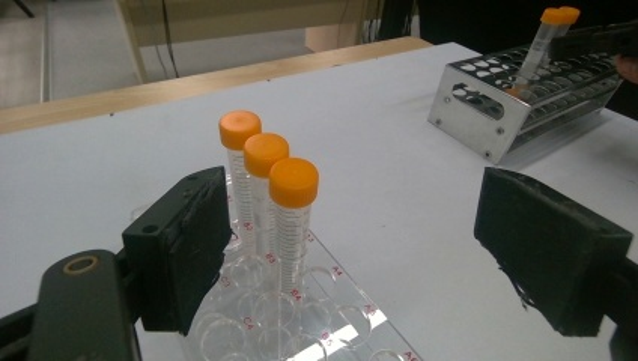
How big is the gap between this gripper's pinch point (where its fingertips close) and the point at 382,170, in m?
0.23

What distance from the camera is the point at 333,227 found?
27.2 cm

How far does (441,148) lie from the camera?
14.49 inches

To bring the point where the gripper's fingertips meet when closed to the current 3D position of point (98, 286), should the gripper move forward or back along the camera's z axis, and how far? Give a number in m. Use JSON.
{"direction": "back", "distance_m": 0.057}

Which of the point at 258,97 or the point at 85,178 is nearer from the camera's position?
the point at 85,178

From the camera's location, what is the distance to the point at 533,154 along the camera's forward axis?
1.217ft

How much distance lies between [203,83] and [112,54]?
2.05 m

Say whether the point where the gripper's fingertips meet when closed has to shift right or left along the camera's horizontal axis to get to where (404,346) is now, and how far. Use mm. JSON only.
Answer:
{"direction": "right", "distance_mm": 26}

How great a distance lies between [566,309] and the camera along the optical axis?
0.07m

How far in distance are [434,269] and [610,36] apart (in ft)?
1.03

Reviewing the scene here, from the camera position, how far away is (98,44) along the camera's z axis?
7.130ft

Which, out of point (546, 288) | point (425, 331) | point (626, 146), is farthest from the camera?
point (626, 146)

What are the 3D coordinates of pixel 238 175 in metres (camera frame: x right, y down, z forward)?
(-0.042, -0.003, 0.173)

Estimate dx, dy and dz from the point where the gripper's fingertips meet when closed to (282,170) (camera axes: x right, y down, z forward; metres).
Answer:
(-0.025, -0.006, 0.024)

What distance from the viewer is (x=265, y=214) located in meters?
0.17

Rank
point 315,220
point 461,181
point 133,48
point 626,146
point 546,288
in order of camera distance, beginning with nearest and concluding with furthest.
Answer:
point 546,288 → point 315,220 → point 461,181 → point 626,146 → point 133,48

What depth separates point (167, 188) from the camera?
29.0cm

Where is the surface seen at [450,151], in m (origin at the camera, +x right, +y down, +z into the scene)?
(0.147, -0.033, 0.364)

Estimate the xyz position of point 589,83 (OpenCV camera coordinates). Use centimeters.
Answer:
(30.1, -10.8, 36.0)

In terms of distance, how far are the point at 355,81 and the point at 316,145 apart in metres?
0.17

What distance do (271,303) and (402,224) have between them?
162mm

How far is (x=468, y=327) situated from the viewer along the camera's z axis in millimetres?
216

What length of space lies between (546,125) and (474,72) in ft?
0.34

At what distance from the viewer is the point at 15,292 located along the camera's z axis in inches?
8.35

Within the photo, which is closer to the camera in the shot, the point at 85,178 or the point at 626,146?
the point at 85,178

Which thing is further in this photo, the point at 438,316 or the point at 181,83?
the point at 181,83

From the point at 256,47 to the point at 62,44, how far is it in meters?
1.26
